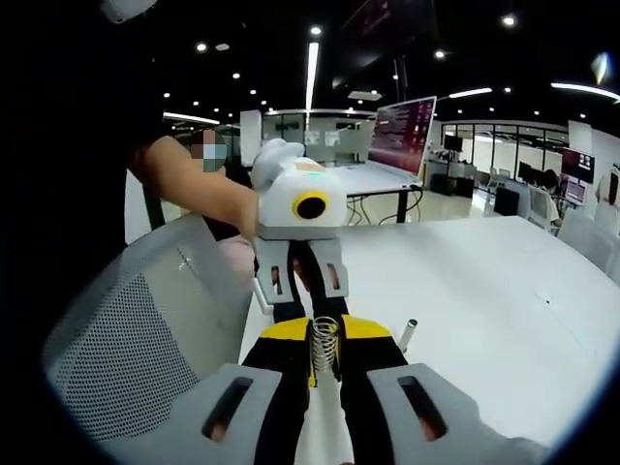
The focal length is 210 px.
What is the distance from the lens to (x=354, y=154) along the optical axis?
17.945ft

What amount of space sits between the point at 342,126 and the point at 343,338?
6.050m

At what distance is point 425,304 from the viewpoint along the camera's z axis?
297mm

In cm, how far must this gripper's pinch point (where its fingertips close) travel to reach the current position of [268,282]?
5.7

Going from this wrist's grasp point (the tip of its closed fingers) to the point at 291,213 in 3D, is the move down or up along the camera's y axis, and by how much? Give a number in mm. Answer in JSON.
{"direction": "up", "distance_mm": 73}

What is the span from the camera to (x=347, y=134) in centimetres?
528.8

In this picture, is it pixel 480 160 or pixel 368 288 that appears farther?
pixel 480 160

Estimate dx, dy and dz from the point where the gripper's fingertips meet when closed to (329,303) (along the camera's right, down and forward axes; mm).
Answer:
(6, 0, 36)

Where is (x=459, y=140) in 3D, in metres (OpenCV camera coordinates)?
(3.403, -2.100, 3.762)

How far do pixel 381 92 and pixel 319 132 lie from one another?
6.897 ft

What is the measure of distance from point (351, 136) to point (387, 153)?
5.268 m

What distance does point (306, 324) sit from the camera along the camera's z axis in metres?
0.098

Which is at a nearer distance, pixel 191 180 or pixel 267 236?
pixel 267 236

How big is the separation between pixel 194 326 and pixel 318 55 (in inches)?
172.82

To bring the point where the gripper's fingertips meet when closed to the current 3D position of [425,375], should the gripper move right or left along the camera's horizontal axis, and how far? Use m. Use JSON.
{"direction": "right", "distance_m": 0.032}

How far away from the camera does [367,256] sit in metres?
0.461

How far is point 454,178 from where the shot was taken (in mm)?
4105

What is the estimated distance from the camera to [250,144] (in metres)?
5.274

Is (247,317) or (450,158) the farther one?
(450,158)

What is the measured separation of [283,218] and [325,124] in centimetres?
594.3

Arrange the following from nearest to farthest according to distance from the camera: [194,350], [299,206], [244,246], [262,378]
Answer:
1. [262,378]
2. [299,206]
3. [194,350]
4. [244,246]

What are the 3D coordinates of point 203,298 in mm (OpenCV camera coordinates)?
(-155, 96, 236)

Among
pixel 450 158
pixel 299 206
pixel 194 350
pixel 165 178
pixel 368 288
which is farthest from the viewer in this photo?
pixel 450 158

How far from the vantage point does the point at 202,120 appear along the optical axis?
4.796 metres

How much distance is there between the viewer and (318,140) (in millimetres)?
5417

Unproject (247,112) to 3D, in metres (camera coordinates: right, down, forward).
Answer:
(-2.013, -3.287, 4.955)

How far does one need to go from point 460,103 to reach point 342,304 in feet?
21.397
